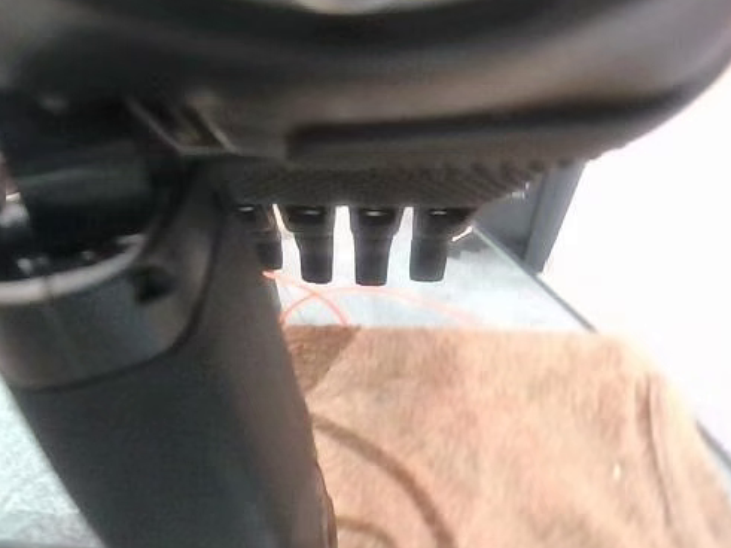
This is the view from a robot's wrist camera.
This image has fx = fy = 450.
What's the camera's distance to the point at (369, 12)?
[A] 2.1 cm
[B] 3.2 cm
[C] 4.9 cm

C

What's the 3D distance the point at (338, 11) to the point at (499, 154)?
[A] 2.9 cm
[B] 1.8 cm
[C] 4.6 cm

A

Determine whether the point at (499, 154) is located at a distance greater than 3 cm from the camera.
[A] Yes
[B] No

A

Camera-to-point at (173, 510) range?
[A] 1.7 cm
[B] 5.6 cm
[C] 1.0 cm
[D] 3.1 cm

B

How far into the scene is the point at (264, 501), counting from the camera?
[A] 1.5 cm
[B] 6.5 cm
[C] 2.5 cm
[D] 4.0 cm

B

